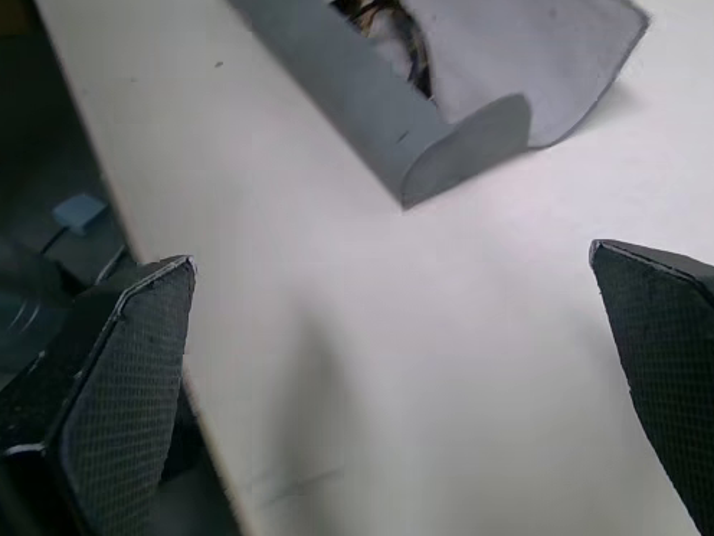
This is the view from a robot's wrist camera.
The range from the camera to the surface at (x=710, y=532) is 7.3 cm.
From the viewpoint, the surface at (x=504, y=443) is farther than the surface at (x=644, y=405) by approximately 6.0 cm.
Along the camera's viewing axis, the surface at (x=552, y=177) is 20.8 cm out.
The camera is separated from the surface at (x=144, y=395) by 7.5 cm.
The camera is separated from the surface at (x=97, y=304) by 7.2 cm.
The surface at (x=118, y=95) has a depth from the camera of 21.5 cm.
